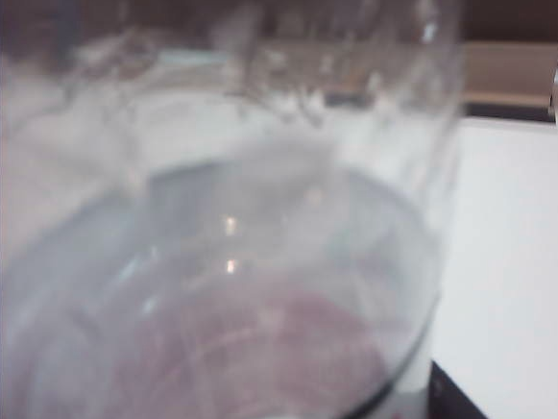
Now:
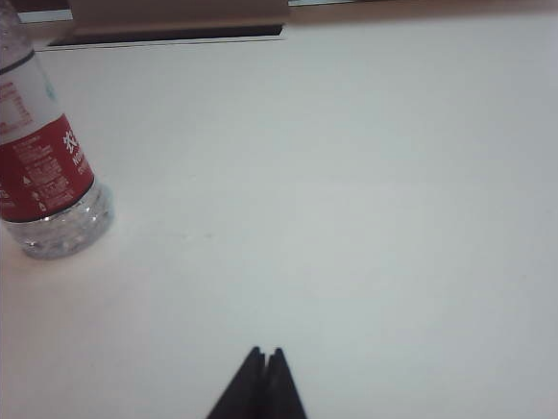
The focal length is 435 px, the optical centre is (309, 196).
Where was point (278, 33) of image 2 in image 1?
[553, 119]
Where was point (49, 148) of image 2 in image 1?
out of view
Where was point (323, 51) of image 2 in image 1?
out of view
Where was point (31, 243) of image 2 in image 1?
out of view
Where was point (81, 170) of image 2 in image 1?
out of view
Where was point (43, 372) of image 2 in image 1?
out of view
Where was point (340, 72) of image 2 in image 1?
out of view
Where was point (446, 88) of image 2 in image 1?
out of view
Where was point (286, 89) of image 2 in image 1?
out of view
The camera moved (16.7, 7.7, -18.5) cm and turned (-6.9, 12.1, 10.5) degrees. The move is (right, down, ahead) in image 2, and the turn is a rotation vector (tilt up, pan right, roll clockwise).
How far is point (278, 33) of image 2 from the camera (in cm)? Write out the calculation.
In image 1: (553, 119)
Lens distortion: small
Without the rotation = (553, 119) rotated by (6.9, -12.1, -10.5) degrees = (429, 39)
Parallax in x = 429 - 278 = 151 px
Pixels from centre = 429 - 309 = 120 px
Depth = (focal length * move right - pixels from centre * move ahead) / parallax = (435 * 16.7 - 120 * (-18.5)) / 151 = (7264.5 - (-2220)) / 151 = 9484.5 / 151 = 62.8 cm
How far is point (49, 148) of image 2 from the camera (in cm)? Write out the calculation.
In image 1: out of view, so can't triangulate
Depth: about 26.6 cm
